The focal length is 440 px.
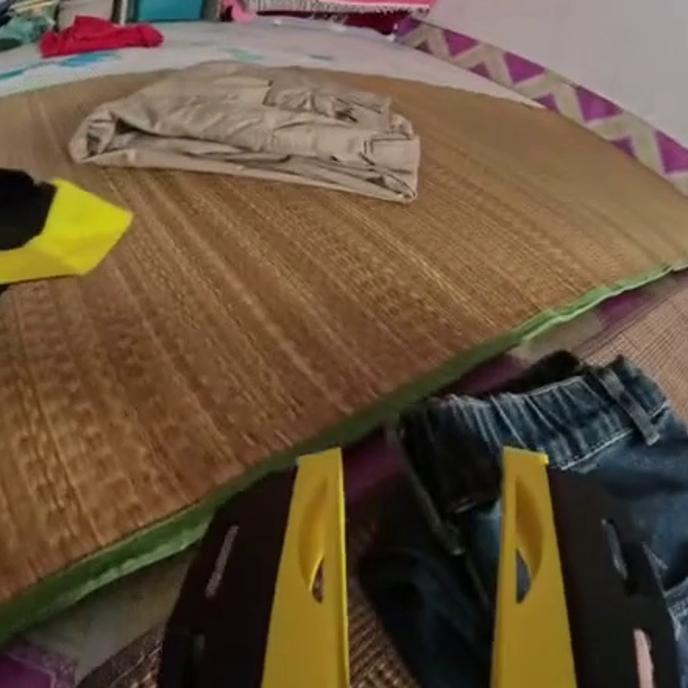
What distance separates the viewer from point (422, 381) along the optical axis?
0.340m

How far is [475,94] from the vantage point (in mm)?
1510

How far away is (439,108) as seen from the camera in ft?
3.687

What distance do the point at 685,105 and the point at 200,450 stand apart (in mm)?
2213

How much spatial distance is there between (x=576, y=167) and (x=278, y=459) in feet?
3.897

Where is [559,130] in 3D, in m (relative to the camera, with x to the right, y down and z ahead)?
(0.748, -0.843, 1.459)

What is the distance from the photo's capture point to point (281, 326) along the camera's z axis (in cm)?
36.0

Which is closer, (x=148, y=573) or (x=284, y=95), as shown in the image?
(x=148, y=573)

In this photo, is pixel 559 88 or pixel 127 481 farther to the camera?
pixel 559 88

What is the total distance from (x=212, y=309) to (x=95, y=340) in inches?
3.78

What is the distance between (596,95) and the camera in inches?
67.76

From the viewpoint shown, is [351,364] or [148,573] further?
[351,364]

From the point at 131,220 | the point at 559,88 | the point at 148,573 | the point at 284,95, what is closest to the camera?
the point at 148,573

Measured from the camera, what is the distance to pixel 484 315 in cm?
43.0

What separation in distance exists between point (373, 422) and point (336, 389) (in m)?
0.038

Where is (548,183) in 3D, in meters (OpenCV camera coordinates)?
(0.419, -0.367, 0.872)

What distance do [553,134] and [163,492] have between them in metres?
1.581

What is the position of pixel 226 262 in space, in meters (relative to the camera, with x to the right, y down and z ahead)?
(-0.109, -0.077, 0.411)

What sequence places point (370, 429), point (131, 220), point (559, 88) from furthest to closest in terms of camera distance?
point (559, 88), point (131, 220), point (370, 429)

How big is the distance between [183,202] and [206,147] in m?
0.104

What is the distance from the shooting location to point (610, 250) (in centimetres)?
69.6

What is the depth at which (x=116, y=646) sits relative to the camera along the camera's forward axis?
184 mm

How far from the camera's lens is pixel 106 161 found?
52.2cm
